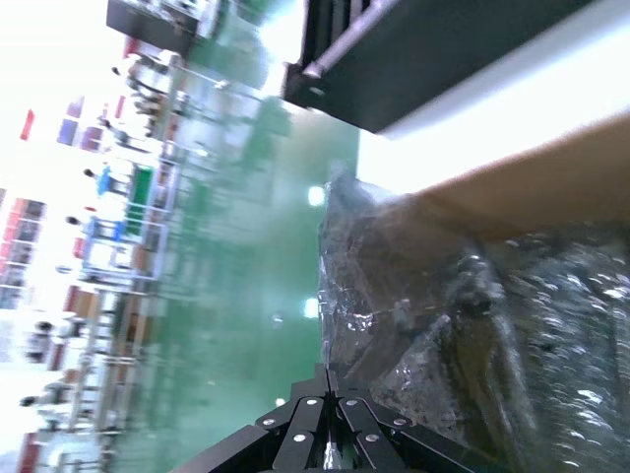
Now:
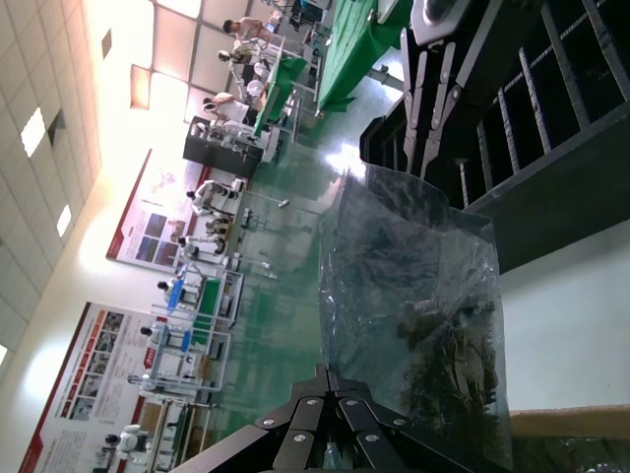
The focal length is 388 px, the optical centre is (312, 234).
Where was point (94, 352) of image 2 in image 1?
[14, 241]
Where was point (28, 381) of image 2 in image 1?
out of view
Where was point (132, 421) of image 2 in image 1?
[64, 308]
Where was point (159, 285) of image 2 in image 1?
[85, 172]
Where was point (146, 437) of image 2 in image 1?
[81, 323]
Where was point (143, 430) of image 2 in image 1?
[77, 317]
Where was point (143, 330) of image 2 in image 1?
[68, 219]
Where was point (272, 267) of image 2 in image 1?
[209, 158]
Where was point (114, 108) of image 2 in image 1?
out of view
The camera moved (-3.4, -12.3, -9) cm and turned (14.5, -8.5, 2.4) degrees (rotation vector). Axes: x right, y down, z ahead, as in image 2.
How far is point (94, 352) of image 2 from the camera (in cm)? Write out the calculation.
Match in image 1: (14, 241)
Lens distortion: small
With the camera's turn undone = (14, 241) rotated by (-14.5, 8.5, -2.4) degrees = (90, 347)
Parallax in y = 347 - 352 = -5 px, too small to triangulate
Estimated depth ≈ 695.5 cm
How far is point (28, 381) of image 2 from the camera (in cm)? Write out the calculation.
Match in image 1: out of view, so can't triangulate
Estimated depth ≈ 642.9 cm
